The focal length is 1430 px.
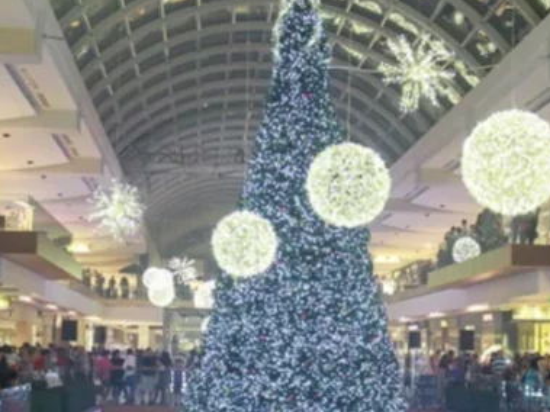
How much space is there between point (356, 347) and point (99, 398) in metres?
17.7

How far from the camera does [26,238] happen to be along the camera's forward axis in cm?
2899

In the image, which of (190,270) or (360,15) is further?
(190,270)

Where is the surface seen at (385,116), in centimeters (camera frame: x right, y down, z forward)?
(391, -316, 5044)

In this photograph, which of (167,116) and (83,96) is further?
(167,116)

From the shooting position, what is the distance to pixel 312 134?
1428 centimetres

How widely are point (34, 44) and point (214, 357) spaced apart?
10686 mm

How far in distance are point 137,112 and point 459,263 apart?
19713 millimetres

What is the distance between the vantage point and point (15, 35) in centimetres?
2361

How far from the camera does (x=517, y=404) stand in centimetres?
2332

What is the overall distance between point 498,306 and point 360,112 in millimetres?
19662

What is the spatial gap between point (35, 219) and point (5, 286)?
3656 millimetres

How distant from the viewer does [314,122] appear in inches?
562

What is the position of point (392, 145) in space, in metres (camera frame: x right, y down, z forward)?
(4.36, -2.23, 52.76)

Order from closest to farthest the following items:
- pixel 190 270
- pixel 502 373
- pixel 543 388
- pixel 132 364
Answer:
pixel 543 388 < pixel 502 373 < pixel 132 364 < pixel 190 270

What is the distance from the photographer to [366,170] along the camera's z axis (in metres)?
13.5

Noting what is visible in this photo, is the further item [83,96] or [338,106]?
[338,106]

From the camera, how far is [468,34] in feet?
116

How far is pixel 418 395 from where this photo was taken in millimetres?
30513

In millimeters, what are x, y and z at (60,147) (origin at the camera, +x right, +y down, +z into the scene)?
(-5349, -1464, 35875)

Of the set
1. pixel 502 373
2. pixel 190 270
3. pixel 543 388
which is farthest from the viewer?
pixel 190 270

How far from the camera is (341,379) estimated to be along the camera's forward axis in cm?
1423

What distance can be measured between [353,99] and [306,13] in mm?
39431
